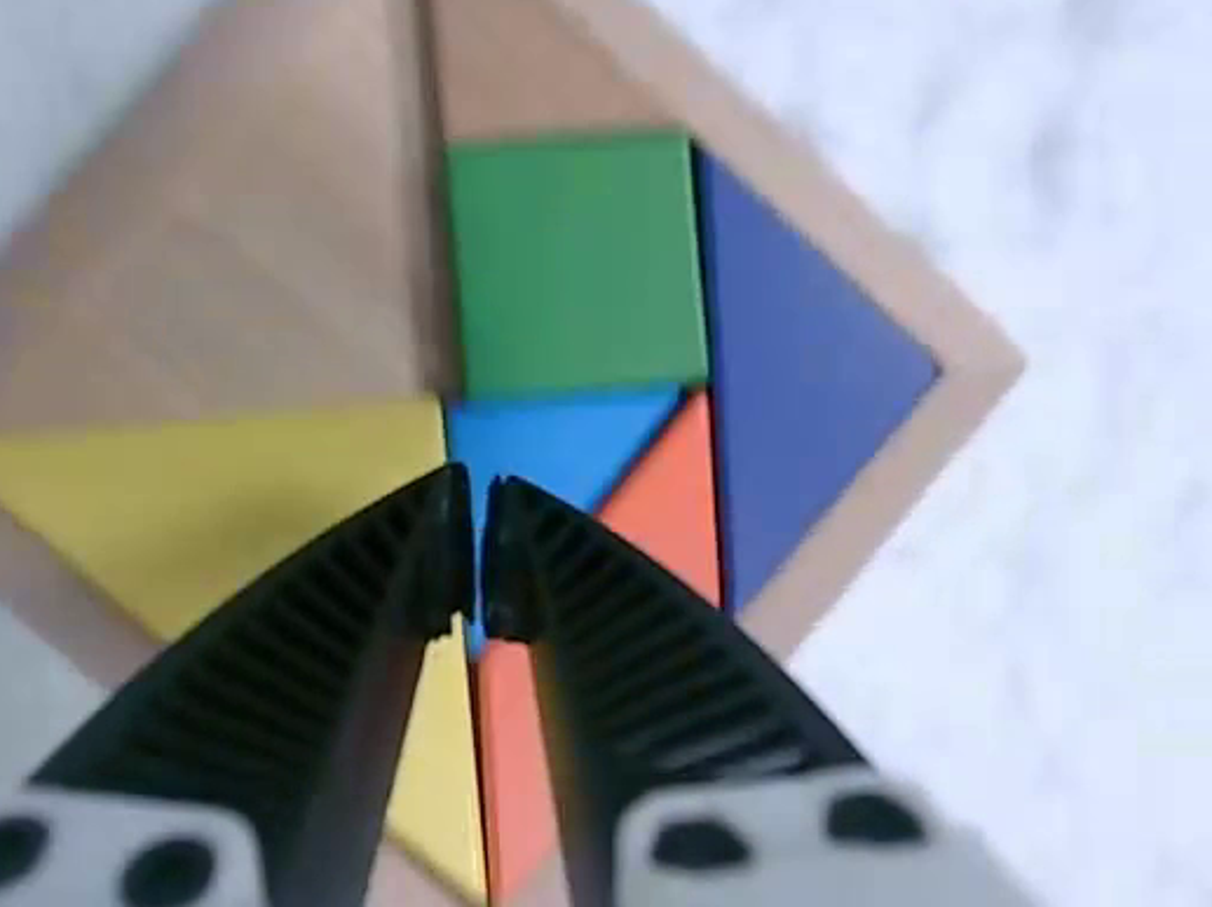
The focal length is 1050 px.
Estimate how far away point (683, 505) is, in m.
0.151
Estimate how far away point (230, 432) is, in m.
0.151
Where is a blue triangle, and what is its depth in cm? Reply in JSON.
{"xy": [819, 378], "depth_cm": 15.3}
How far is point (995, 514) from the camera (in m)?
0.164
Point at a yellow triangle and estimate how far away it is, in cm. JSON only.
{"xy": [179, 509], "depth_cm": 15.1}
